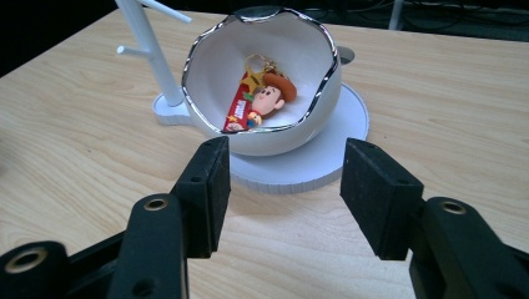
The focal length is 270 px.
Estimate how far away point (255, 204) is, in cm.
24.2
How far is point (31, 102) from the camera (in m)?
0.414
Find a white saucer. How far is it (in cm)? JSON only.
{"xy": [296, 171], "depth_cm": 24.2}
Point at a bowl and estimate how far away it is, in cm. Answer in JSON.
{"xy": [272, 33], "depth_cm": 26.7}
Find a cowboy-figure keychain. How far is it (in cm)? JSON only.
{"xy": [267, 90], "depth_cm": 27.0}
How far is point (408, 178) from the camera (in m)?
0.075
